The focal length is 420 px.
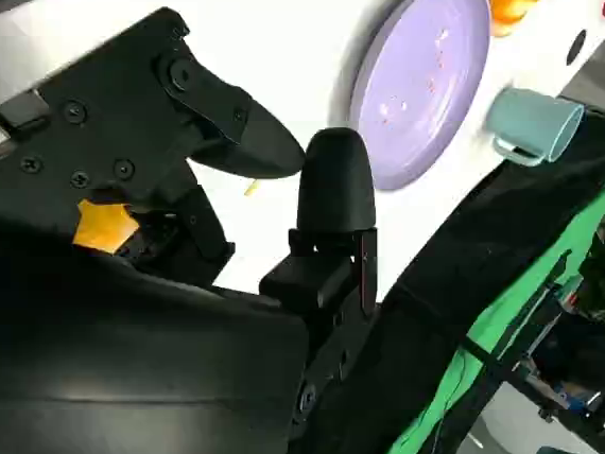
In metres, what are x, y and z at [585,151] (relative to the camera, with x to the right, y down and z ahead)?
(0.646, -0.174, 0.920)

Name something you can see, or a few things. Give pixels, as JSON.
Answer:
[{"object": "bread", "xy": [105, 226]}]

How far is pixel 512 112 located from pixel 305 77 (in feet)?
1.164

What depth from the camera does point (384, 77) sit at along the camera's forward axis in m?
0.349

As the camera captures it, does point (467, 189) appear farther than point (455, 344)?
No

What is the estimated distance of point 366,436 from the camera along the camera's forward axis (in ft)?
2.320

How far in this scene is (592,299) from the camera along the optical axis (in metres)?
2.916

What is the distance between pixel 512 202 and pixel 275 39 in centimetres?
80.8

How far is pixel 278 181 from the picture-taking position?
12.83 inches

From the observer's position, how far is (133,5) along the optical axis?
0.197 metres

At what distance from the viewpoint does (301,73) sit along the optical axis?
0.943ft

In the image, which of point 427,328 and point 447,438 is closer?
point 427,328

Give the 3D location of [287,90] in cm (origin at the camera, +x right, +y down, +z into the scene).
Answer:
(-1.0, -9.4, 28.6)

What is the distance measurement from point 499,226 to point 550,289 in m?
0.359

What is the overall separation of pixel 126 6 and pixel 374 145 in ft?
0.785

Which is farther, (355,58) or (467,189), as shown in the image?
(467,189)

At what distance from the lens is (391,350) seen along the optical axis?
2.521 ft

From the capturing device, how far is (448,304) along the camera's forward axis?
0.803 m
